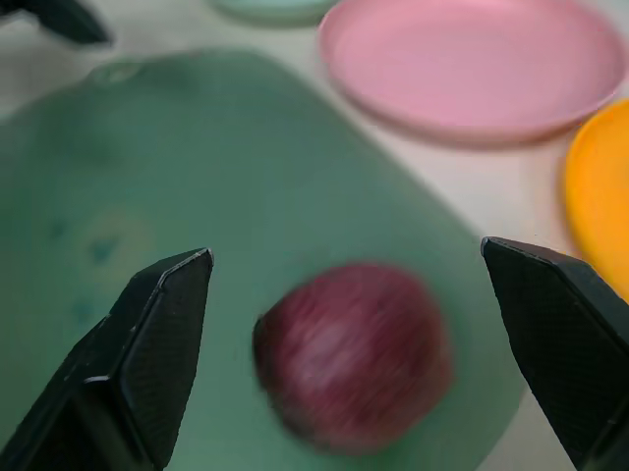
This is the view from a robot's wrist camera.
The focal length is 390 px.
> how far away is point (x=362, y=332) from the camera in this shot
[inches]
4.2
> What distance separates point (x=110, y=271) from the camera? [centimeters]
18.8
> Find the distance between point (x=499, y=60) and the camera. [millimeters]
278
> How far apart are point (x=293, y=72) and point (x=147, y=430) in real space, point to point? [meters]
0.273
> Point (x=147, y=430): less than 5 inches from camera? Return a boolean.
True
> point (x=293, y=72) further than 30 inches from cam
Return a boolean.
False
